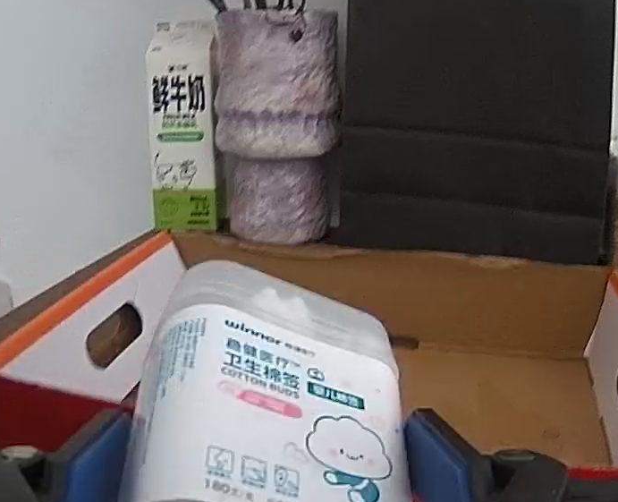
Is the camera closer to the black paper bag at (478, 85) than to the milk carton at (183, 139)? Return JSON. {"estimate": true}
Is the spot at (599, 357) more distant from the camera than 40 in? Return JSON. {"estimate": false}
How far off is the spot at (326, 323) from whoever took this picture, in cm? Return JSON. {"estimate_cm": 15.7}
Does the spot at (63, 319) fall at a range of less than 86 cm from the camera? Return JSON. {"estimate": true}
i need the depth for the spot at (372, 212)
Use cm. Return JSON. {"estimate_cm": 64.5}
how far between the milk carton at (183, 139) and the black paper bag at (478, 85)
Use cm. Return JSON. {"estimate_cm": 31.8}
